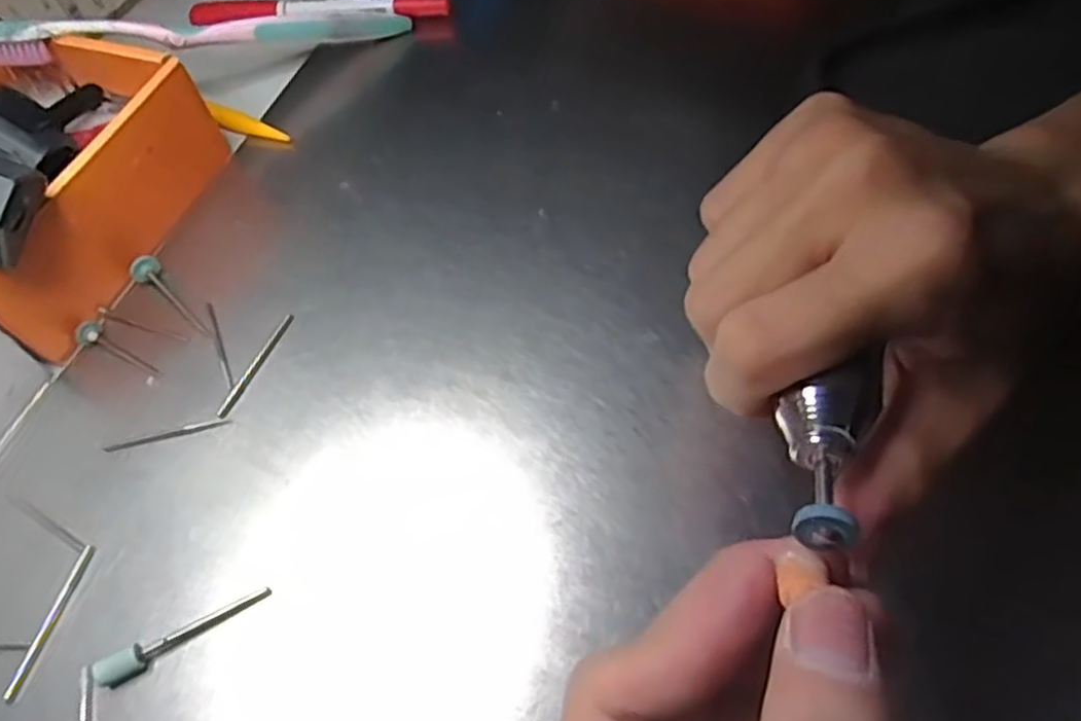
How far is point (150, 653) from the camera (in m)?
0.20
